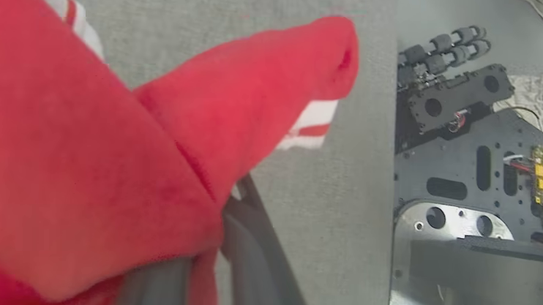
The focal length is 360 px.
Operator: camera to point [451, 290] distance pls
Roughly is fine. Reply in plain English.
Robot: The camera is separated from point [451, 290] by 33 cm.
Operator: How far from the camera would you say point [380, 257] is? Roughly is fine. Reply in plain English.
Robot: Along the camera's viewing axis, point [380, 257] is 23 cm out.
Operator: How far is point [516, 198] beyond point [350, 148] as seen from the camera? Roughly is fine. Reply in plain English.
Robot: With point [350, 148] set to zero depth, point [516, 198] sits at 20 cm.
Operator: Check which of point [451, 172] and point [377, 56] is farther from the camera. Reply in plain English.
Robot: Ranking point [451, 172] and point [377, 56] by depth, the farther comes out as point [451, 172].
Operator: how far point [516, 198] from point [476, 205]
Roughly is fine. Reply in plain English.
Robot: The actual distance between point [516, 198] and point [476, 205] is close to 6 cm.
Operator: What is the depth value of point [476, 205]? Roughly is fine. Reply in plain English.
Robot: The depth of point [476, 205] is 41 cm.
